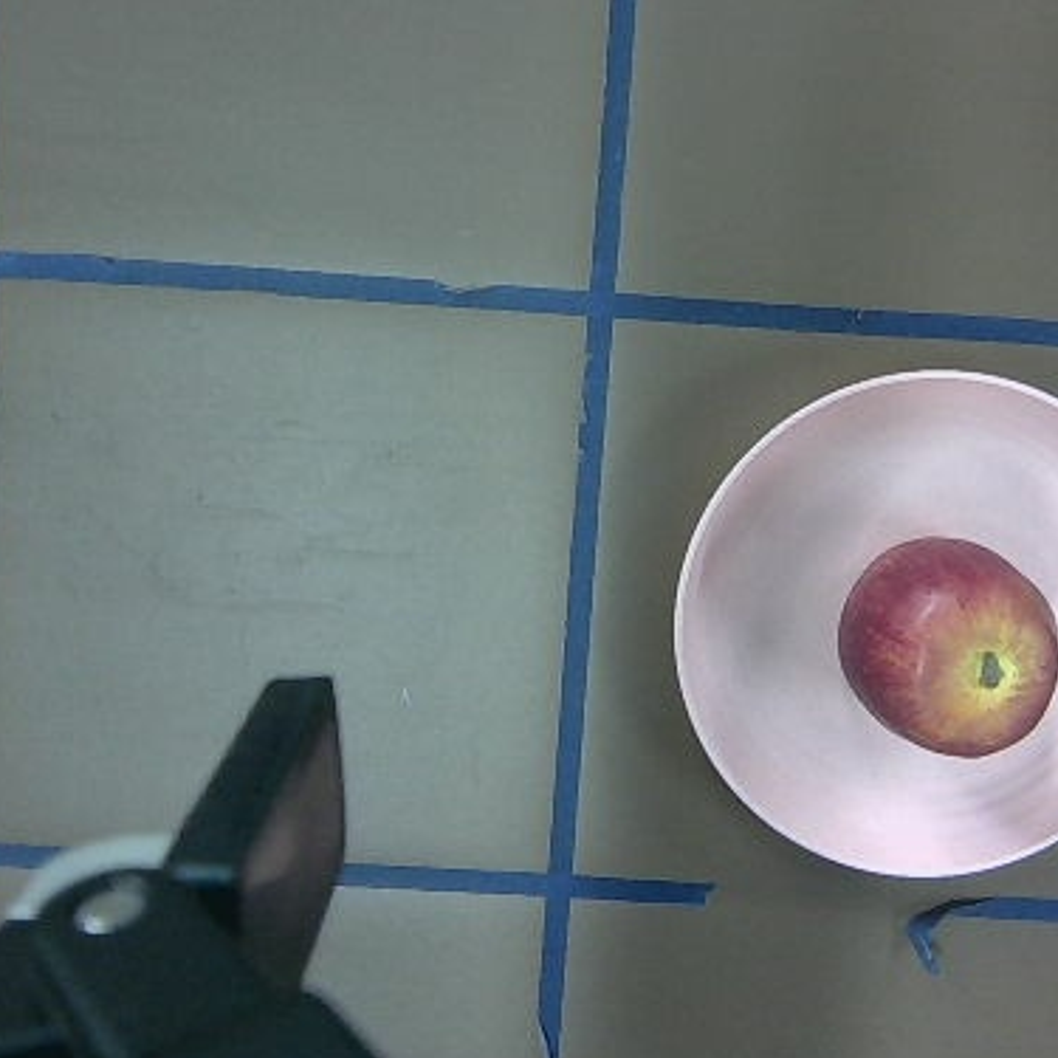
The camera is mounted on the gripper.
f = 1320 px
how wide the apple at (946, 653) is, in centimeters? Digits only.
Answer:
7.8
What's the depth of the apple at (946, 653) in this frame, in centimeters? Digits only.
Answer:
45.1
